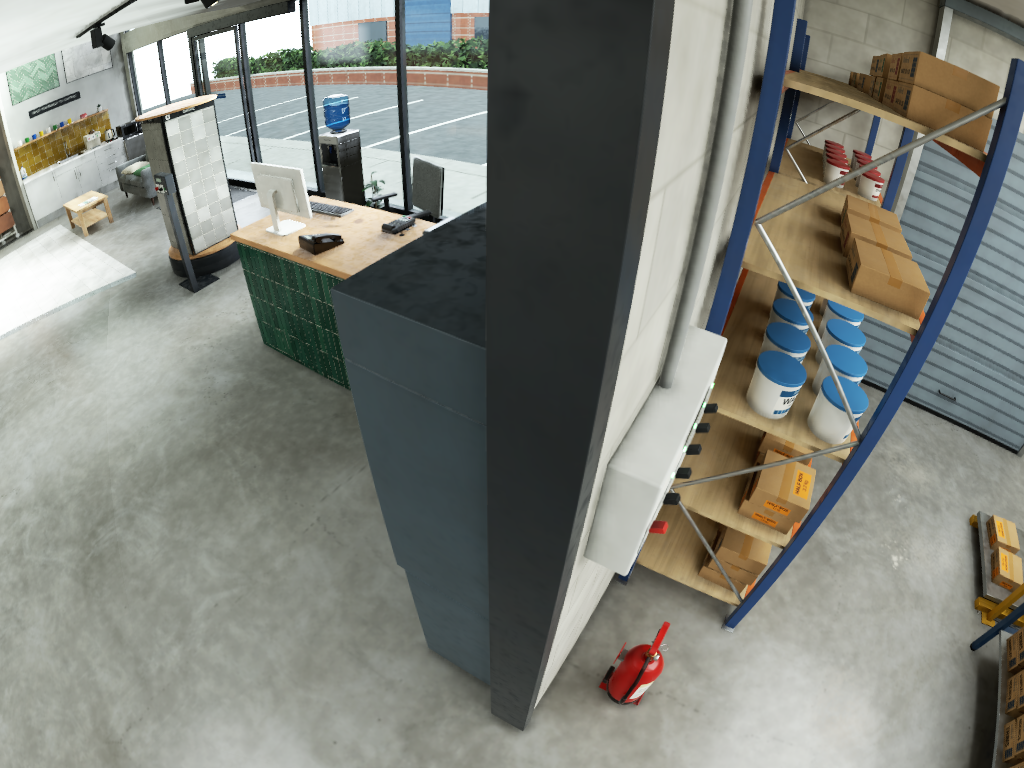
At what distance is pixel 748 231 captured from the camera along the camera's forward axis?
1.117m

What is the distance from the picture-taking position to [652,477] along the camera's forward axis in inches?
31.58

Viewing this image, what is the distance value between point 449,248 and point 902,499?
123.13 inches

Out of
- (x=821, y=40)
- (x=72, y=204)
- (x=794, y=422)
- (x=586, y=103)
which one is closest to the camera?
(x=586, y=103)

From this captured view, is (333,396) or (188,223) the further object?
(188,223)

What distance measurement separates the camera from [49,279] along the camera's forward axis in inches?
177.32

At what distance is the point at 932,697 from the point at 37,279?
29.815 feet

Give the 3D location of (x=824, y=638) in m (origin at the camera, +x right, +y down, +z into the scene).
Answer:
(1.469, 1.196, 1.913)

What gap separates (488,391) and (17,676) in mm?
2956

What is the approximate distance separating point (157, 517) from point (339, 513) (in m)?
1.088

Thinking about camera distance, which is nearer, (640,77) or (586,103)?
(640,77)

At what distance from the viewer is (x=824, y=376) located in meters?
1.498

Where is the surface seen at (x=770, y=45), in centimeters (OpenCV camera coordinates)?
(55.1, -72.2, 83.9)

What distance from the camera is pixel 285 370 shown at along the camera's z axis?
129.39 inches

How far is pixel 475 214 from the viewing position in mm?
1144

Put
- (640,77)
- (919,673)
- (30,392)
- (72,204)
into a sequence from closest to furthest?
(640,77) < (919,673) < (30,392) < (72,204)

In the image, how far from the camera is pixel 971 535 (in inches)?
88.73

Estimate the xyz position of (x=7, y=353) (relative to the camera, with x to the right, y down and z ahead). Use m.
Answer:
(-5.015, -0.303, 3.379)

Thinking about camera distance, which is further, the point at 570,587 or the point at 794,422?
the point at 794,422

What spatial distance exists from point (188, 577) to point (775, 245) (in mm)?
2804

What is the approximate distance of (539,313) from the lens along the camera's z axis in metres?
0.527

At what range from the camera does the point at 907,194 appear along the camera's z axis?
249.0cm

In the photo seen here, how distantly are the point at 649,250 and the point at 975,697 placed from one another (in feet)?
9.649
